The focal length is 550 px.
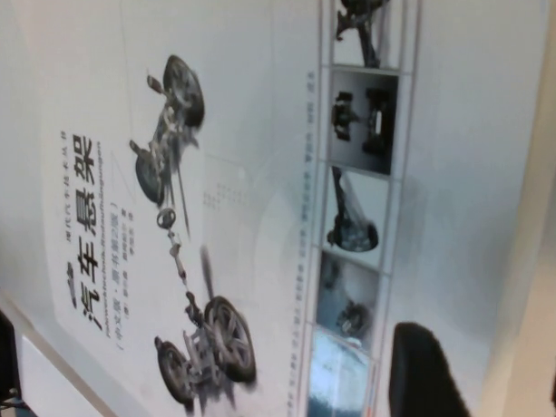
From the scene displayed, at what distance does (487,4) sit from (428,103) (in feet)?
0.078

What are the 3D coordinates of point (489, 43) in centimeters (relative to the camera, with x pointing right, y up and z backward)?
(4.4, 3.4, -11.7)

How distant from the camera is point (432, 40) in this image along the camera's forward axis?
12.5 centimetres

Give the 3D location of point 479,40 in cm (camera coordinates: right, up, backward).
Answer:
(4.2, 3.6, -11.8)

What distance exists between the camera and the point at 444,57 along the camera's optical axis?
4.88 inches

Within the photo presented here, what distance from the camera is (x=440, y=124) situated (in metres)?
0.128

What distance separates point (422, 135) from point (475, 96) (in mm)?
15

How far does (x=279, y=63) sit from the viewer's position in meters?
0.159

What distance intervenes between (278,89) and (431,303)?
7.4cm

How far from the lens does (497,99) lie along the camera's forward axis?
0.118 meters

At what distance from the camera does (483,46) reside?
0.386 ft

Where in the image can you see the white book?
[243,169]

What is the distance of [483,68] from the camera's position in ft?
0.389

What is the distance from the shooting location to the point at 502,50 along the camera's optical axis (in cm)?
11.5
